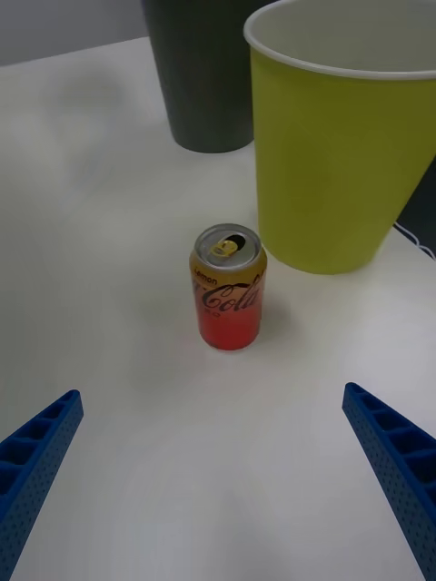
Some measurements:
<question>I want to know how far the can is from the camera. Report lengths in cm. Just the number.</question>
<answer>28.3</answer>
<question>I need the width of the can. Report lengths in cm. Just the number.</question>
<answer>6.0</answer>
